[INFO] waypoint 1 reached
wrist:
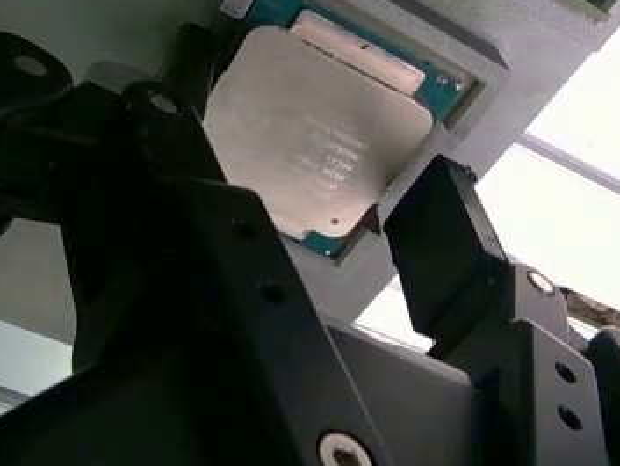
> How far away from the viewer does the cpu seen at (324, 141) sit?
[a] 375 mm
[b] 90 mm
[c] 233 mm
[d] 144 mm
d
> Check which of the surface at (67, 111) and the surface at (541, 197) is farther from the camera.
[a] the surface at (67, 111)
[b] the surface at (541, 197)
b
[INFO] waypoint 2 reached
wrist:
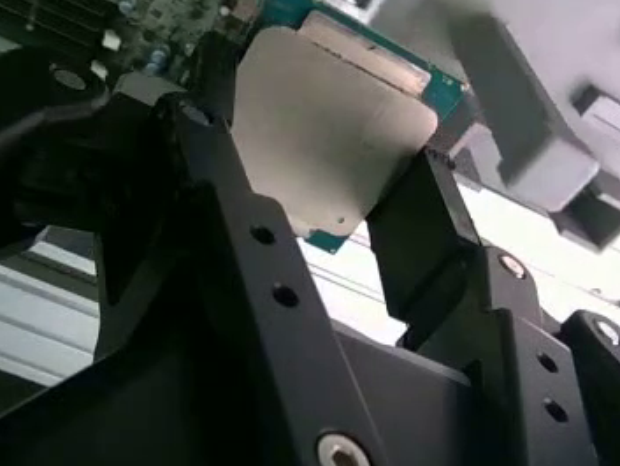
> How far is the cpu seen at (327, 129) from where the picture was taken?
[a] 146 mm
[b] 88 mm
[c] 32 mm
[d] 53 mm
a
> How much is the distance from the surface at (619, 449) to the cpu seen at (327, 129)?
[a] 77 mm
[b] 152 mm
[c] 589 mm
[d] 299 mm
a
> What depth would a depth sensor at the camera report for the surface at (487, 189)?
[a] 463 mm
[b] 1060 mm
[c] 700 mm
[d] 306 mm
a
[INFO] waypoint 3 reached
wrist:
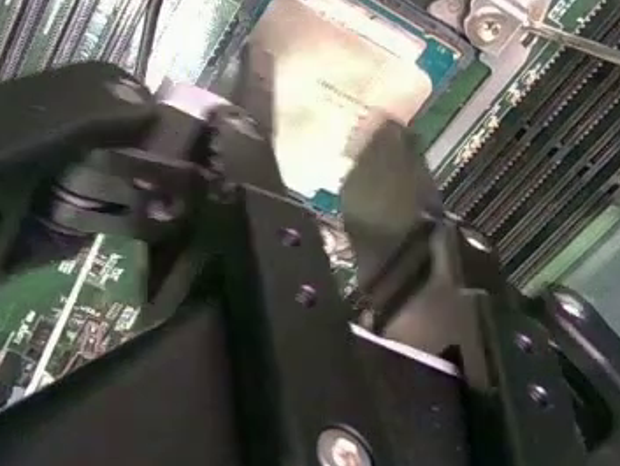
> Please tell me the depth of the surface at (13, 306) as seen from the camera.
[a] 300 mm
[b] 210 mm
b
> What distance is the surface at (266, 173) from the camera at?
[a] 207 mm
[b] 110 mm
b
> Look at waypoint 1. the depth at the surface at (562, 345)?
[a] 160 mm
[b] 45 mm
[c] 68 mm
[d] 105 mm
d
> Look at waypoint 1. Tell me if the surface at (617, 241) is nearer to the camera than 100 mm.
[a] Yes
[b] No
b
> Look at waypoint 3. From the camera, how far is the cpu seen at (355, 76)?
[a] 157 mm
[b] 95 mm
a
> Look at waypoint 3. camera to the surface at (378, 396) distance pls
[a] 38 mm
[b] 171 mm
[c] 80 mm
c
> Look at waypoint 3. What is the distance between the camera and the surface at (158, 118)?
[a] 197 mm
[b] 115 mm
b
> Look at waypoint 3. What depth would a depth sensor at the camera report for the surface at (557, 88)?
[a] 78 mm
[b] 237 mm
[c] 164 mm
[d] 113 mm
c
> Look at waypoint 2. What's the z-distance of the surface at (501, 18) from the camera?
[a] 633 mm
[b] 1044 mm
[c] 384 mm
c
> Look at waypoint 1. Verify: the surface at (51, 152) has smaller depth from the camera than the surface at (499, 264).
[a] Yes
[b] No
a
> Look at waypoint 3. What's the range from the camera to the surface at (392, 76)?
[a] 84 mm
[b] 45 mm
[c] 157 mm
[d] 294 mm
c
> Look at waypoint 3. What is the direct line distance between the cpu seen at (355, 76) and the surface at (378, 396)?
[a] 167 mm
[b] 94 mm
b
